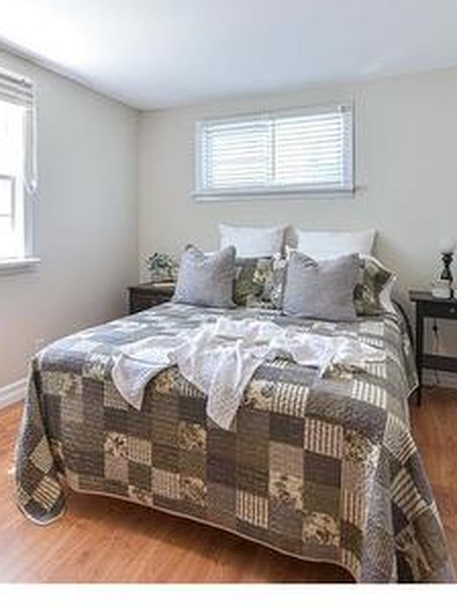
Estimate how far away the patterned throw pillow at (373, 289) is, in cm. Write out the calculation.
Endpoints: (373, 256), (373, 316)
True size: about 37.3 cm
Size in the image = 316 - 256 = 60 px
Focal length: about 410 px
Depth = focal length * true size / size in the image = 410 * 37.3 / 60 = 254.9 cm
